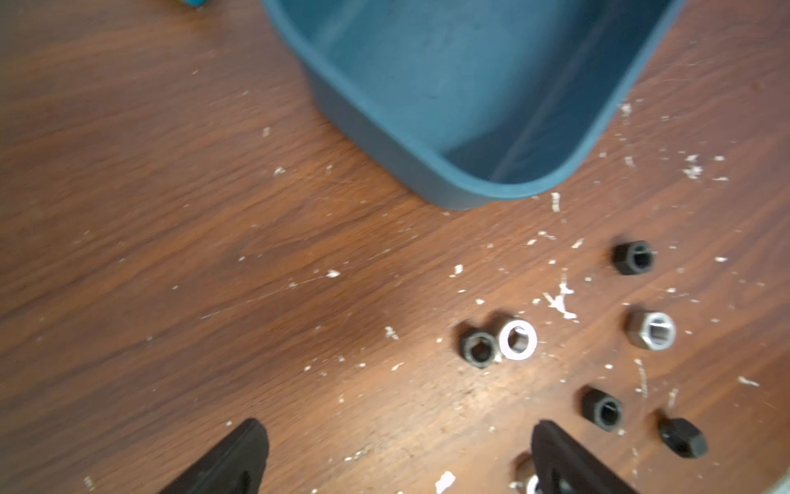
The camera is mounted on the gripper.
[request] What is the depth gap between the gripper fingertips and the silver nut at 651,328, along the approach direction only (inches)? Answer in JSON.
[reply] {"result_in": 3.7}
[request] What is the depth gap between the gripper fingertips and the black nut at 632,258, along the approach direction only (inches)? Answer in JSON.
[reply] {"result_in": 4.2}
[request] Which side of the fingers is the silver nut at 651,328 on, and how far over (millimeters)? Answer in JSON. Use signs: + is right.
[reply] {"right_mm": 180}
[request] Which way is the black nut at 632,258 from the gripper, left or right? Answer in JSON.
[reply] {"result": "right"}
